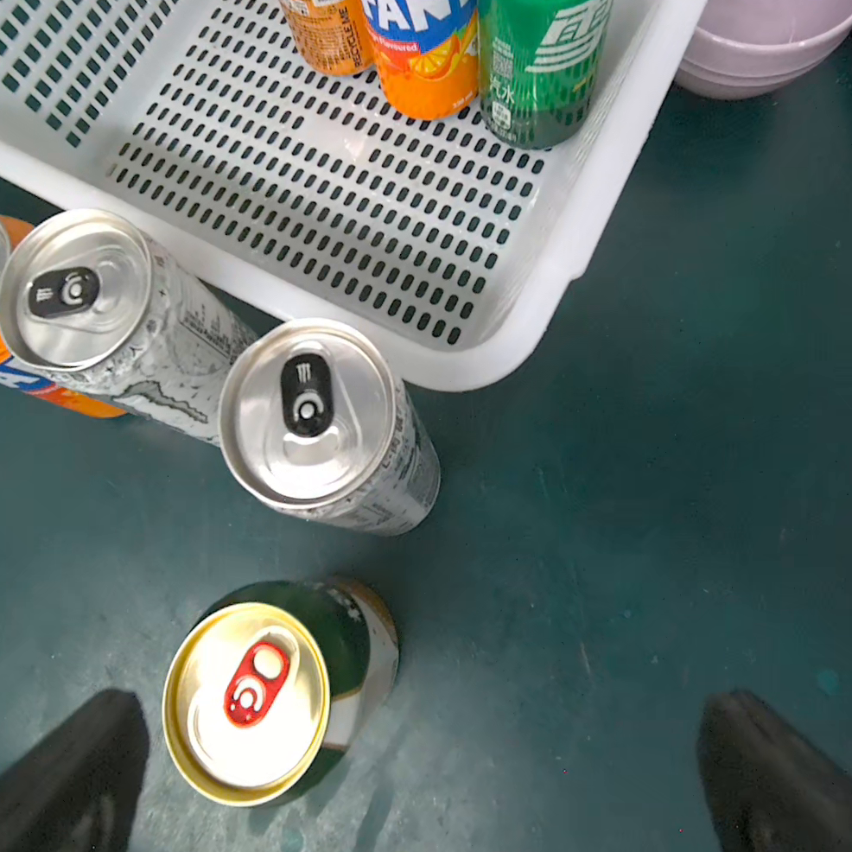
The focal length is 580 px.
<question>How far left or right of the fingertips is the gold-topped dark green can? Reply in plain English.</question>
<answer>The sideways correction needed to align the end effector with the gold-topped dark green can is 4.4 centimetres left.</answer>
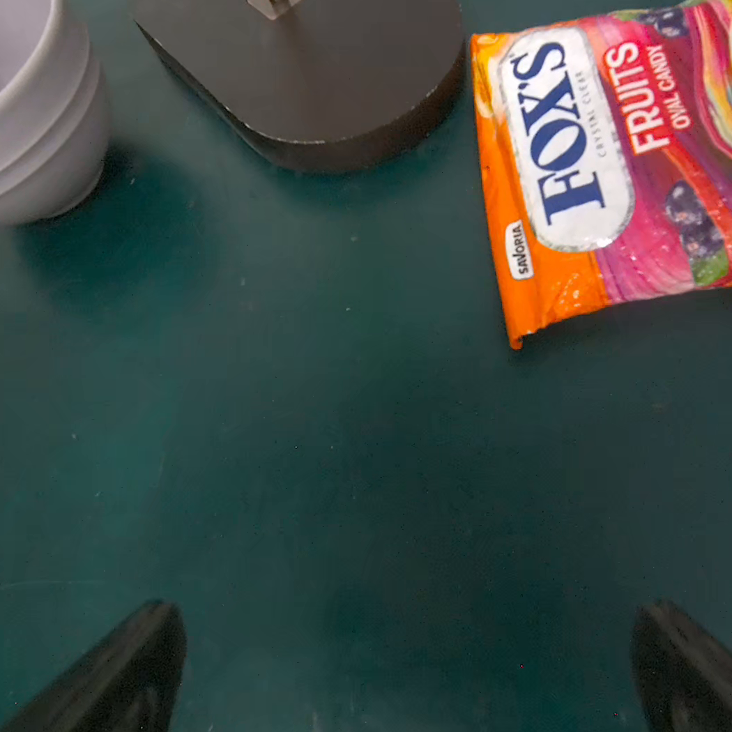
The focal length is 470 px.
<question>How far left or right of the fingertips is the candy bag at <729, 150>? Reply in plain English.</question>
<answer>The sideways correction needed to align the end effector with the candy bag is 11.4 centimetres right.</answer>
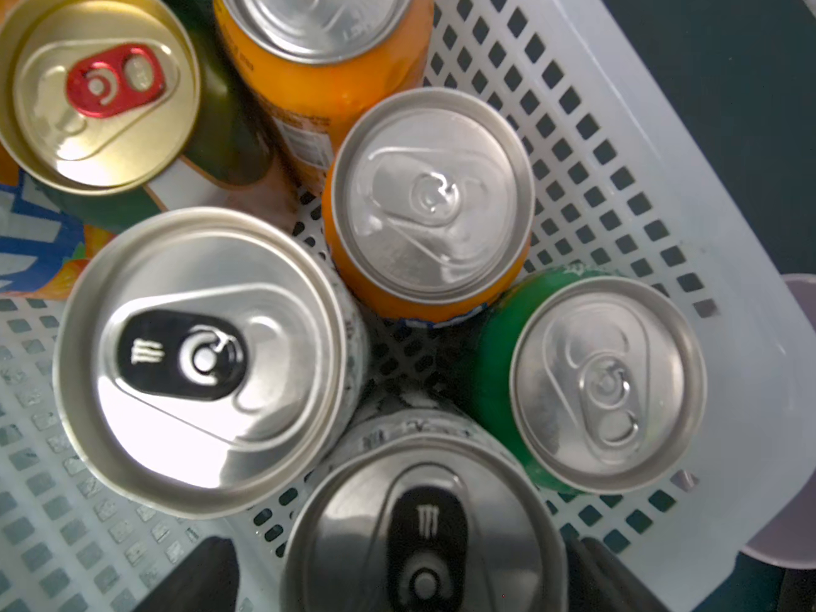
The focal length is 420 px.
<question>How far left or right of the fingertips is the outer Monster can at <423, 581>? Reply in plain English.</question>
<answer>The sideways correction needed to align the end effector with the outer Monster can at <423, 581> is 0.6 centimetres right.</answer>
